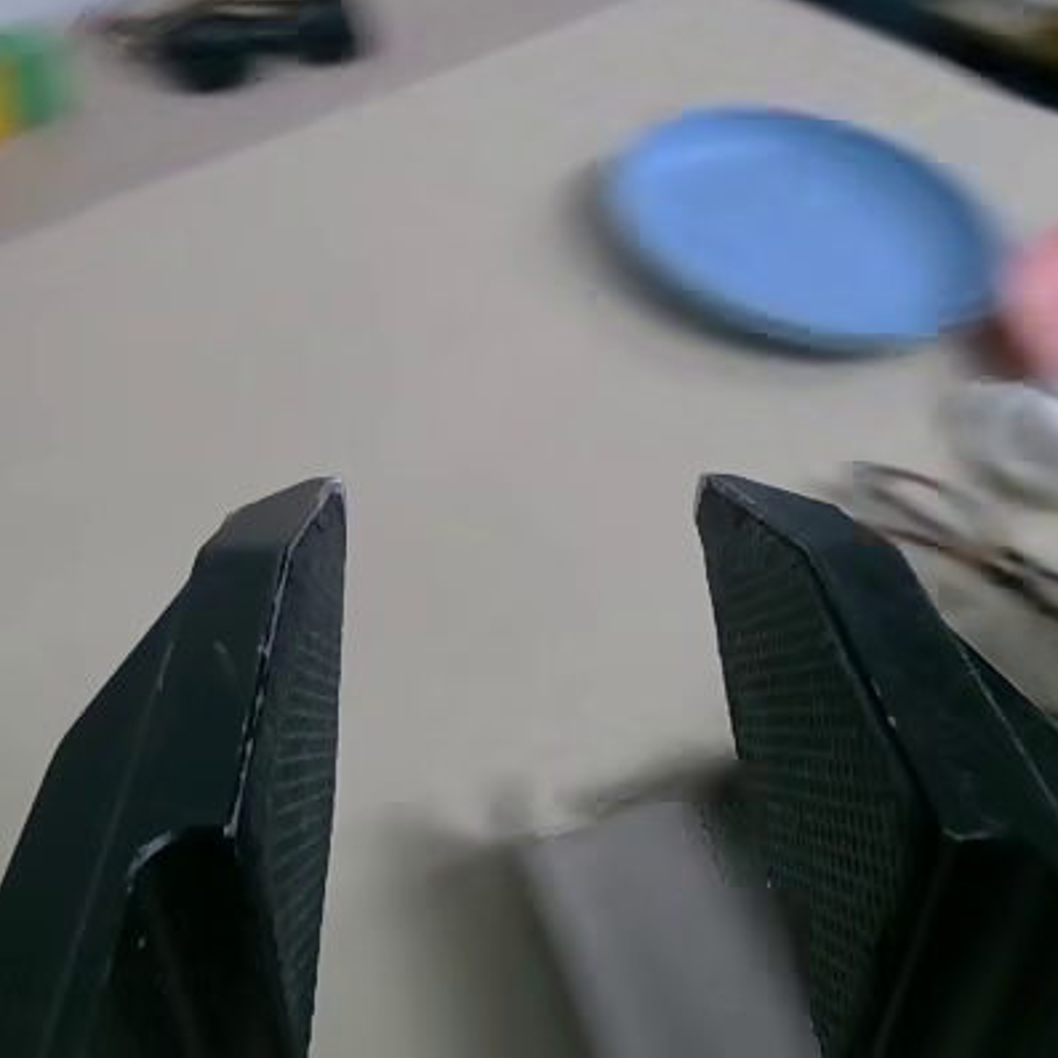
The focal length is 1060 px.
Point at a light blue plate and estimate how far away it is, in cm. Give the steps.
Location: (902, 273)
Opposite edges: (609, 182), (994, 278)
Size in the image = sqrt((994 - 609)^2 + (278 - 182)^2) = 397 px
Actual size: about 18.3 cm
Depth = focal length * actual size / size in the image = 1060 * 18.3 / 397 = 48.9 cm
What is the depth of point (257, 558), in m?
0.079
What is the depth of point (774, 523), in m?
0.085
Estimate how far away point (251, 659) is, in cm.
6.9
